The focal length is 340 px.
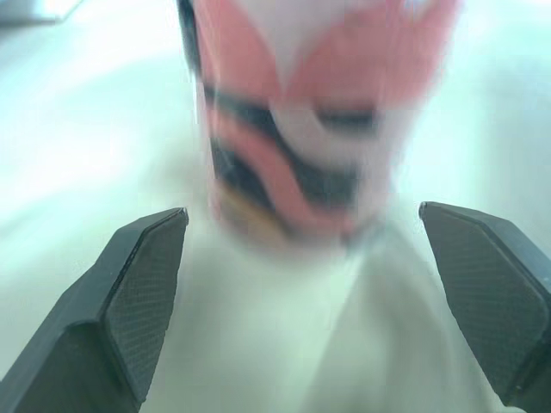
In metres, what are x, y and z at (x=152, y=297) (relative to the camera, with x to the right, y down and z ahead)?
(-0.027, 0.020, 0.073)

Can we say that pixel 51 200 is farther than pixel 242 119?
Yes

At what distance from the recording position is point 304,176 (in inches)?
3.17

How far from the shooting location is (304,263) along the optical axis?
10.5 centimetres

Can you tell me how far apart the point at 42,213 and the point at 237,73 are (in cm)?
8.9

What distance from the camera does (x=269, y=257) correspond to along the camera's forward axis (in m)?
0.104

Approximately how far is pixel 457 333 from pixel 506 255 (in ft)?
0.119

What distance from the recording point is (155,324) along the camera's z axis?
0.074 m

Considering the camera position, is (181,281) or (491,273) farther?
(181,281)

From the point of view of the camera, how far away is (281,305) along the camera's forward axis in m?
0.096

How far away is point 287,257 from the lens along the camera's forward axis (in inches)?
4.17

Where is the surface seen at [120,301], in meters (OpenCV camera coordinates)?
(-0.028, 0.017, 0.060)

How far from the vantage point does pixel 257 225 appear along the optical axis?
0.326 ft

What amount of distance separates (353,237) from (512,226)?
0.144ft

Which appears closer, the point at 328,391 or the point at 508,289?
the point at 508,289

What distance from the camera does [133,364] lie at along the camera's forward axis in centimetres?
6.4

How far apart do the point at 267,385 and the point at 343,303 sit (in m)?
0.031

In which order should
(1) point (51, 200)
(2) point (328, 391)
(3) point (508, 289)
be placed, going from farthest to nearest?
(1) point (51, 200) → (2) point (328, 391) → (3) point (508, 289)

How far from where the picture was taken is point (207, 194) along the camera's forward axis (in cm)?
11.4

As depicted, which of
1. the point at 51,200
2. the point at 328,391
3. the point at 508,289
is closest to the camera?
the point at 508,289

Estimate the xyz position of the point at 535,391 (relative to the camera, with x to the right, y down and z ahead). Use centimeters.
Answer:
(4.8, 3.5, 6.1)

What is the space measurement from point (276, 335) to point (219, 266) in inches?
1.03
